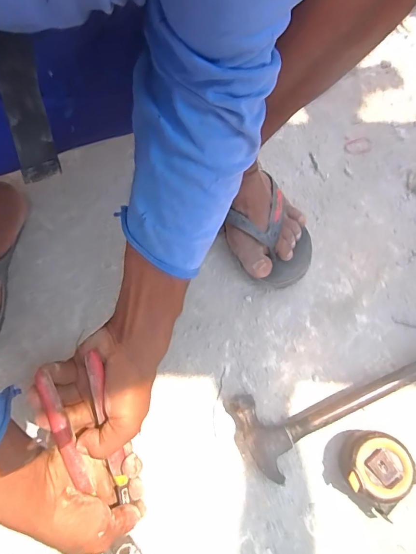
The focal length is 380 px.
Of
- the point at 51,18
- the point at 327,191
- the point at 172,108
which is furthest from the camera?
the point at 327,191

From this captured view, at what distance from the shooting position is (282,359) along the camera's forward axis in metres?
0.457

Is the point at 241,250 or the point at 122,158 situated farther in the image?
the point at 122,158

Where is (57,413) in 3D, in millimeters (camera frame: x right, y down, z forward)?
(-119, 108, 297)

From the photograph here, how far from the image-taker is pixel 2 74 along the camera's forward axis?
22.6 cm

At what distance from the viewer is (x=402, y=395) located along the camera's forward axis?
0.450 meters

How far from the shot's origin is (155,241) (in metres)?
0.289

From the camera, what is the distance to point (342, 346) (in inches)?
18.30

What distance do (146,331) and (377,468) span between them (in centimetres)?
27.4

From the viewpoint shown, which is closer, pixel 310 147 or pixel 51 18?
pixel 51 18

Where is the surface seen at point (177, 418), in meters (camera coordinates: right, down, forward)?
(-0.034, 0.162, 0.432)

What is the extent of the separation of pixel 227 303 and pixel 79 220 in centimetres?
23.9

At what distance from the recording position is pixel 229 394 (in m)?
0.440

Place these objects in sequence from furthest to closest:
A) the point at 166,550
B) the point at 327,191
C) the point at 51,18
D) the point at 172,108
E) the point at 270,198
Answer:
the point at 327,191, the point at 270,198, the point at 166,550, the point at 172,108, the point at 51,18

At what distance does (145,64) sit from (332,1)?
0.125m

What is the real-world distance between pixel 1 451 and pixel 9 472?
1.7 cm

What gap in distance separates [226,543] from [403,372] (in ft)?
0.860

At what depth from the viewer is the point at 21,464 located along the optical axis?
28.8 cm

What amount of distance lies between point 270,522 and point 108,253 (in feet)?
1.217

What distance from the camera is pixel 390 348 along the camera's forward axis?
0.461m

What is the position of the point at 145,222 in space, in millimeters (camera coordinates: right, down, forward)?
(-47, -41, 289)

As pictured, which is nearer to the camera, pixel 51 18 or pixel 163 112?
pixel 51 18

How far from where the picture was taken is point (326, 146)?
56.8cm
